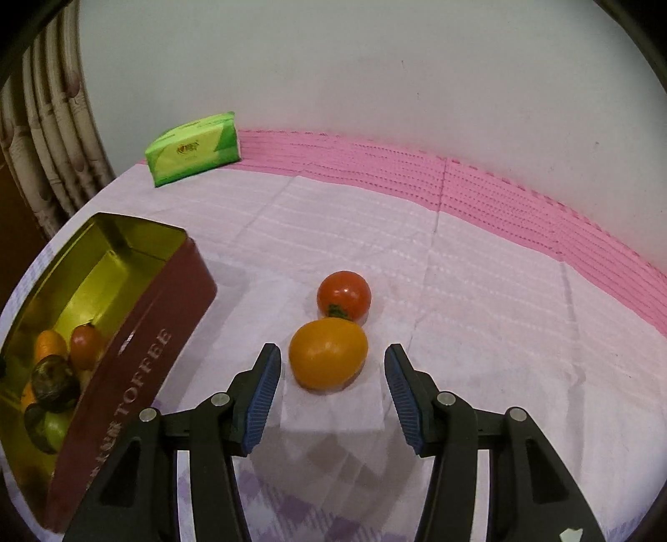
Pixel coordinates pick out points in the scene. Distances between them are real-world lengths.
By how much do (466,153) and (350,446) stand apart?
354 mm

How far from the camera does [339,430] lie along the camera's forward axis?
0.357 ft

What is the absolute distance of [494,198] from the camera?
0.24 meters

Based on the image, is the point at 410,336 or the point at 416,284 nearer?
the point at 410,336

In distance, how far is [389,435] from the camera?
0.11m

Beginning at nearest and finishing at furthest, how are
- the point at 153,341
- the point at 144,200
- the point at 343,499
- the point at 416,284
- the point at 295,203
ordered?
the point at 343,499 → the point at 153,341 → the point at 416,284 → the point at 295,203 → the point at 144,200

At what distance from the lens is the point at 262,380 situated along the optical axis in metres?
0.09

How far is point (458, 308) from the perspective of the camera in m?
0.15

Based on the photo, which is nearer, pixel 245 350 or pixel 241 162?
pixel 245 350

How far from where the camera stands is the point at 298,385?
0.12 metres

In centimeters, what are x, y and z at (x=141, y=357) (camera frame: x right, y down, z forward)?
(-9.8, 3.7, 10.1)

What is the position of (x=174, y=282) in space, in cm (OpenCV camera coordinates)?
(-8.5, -0.1, 12.0)

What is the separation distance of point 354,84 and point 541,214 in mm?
296

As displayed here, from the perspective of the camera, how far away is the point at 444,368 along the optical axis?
12.7 centimetres

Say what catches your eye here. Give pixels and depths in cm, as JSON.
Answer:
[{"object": "green tissue pack", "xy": [194, 144], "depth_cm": 25.3}, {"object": "gold-lined toffee tin", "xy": [138, 334], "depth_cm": 9.8}, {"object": "red tomato", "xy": [344, 295], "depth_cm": 12.9}, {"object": "yellow-orange tomato", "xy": [329, 353], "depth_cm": 10.8}, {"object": "pink mat", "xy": [500, 200], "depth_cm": 23.7}]

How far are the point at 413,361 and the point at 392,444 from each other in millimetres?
47

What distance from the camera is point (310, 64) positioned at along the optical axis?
0.27m

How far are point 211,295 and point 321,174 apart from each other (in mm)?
177
